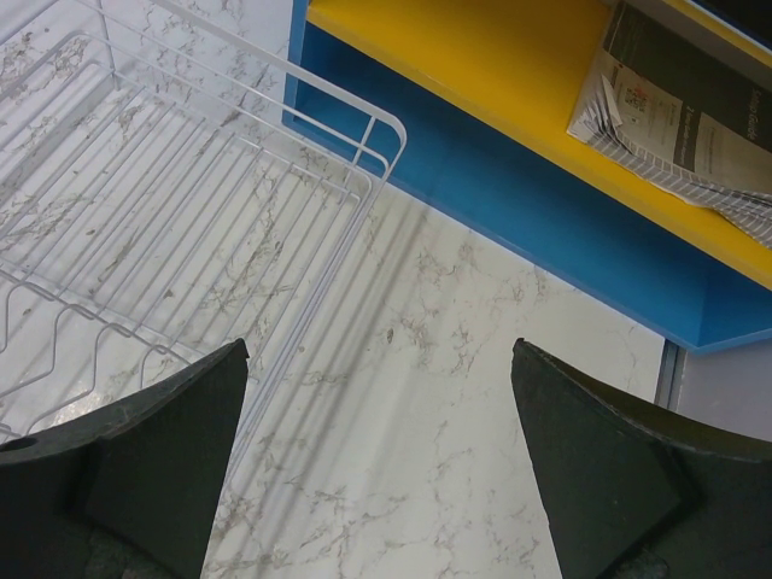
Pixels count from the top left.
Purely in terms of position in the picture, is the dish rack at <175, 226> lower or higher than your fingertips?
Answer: higher
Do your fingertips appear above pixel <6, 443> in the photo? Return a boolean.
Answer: true
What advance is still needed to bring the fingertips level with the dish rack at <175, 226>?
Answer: around 23.0 centimeters
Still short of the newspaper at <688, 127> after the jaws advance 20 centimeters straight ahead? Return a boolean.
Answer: true
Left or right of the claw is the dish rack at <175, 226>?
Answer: left
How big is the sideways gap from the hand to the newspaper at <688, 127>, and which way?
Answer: right: 26.2 centimeters
